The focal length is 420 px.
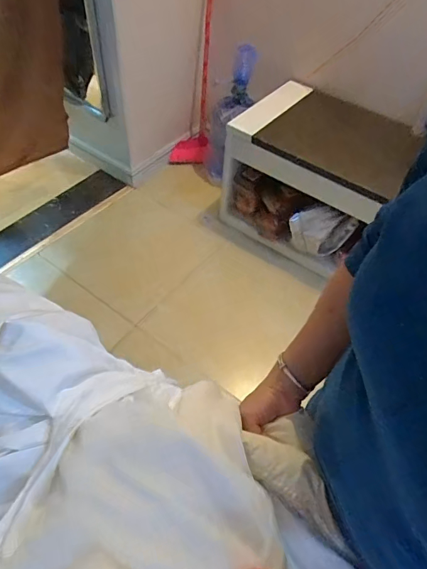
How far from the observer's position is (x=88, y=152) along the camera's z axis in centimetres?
206.6

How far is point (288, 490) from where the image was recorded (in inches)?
18.49

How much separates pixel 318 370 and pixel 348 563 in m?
0.21

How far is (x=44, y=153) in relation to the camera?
1830 mm

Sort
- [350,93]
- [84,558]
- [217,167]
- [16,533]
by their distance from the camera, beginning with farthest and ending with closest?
1. [217,167]
2. [350,93]
3. [16,533]
4. [84,558]

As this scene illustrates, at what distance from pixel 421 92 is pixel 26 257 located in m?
1.76

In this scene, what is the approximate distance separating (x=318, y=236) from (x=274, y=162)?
0.37m

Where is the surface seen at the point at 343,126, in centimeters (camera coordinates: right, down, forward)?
(57.4, -69.6, 184.4)

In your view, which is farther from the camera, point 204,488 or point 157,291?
point 157,291

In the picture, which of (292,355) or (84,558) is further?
(292,355)

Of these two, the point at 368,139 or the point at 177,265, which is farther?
the point at 177,265

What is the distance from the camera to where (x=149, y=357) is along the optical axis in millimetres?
1609

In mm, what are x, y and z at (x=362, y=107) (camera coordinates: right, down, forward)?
(658, -780, 1846)

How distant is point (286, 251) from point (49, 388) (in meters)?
1.41

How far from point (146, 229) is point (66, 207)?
396mm

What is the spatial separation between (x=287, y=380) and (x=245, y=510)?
0.17 meters

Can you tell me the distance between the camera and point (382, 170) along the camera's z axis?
1851 millimetres

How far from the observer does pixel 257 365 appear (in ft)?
5.50

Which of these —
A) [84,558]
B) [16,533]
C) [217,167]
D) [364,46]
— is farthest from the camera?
[217,167]

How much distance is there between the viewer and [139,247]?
2032 mm

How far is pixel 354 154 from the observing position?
6.047 feet

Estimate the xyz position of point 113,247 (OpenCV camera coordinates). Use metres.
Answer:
(-0.468, -0.173, 1.966)

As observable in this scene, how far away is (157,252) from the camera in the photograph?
2.06 meters
